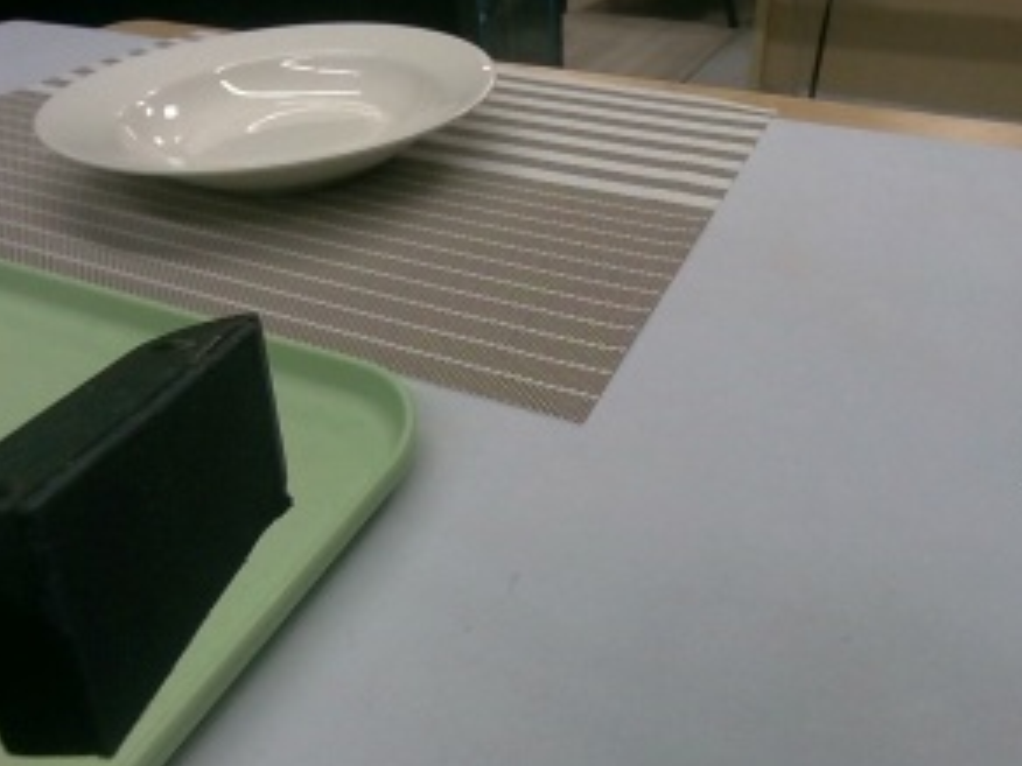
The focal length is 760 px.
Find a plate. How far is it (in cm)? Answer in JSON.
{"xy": [278, 106], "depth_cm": 42.6}
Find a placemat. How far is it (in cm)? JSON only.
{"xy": [474, 267], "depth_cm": 30.5}
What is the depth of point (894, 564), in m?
0.190
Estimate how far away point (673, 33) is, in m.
3.140
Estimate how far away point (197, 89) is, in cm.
41.5
